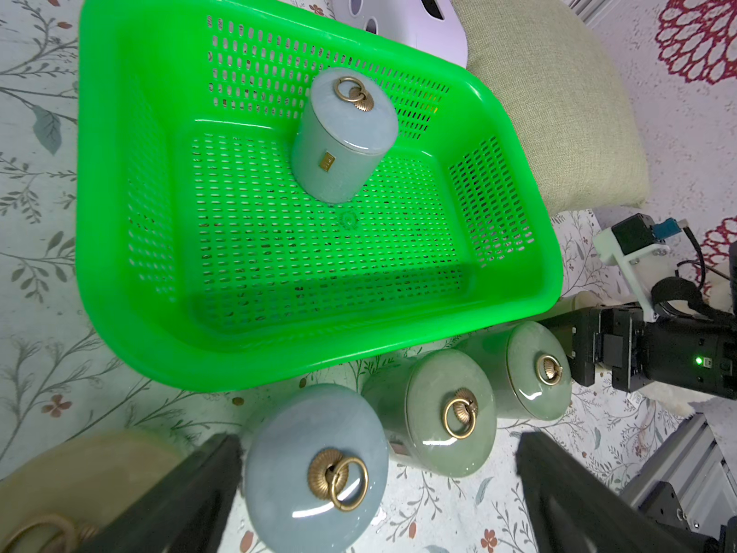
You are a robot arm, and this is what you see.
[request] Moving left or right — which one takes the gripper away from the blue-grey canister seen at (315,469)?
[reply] right
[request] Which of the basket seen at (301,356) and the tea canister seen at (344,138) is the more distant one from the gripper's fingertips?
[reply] tea canister
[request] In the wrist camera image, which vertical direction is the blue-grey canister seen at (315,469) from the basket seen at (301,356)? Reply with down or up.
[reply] down
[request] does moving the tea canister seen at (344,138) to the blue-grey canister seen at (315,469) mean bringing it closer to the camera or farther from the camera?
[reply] closer
